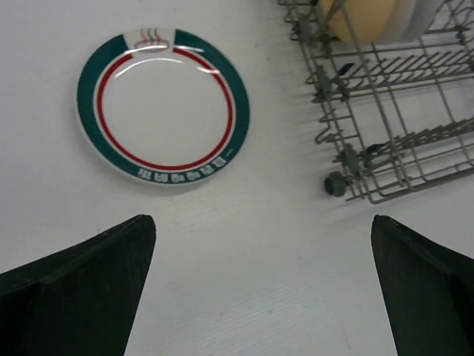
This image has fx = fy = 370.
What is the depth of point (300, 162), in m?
0.516
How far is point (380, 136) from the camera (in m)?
0.580
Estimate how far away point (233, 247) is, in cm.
45.3
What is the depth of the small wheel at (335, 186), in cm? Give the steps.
True span ≈ 3.3 cm
Endpoints: (335, 172), (335, 196)
Apparent span = 196 − 172 = 24 px
Distance from the camera = focal length × true span / apparent span = 370 × 3.3 / 24 = 50.9 cm
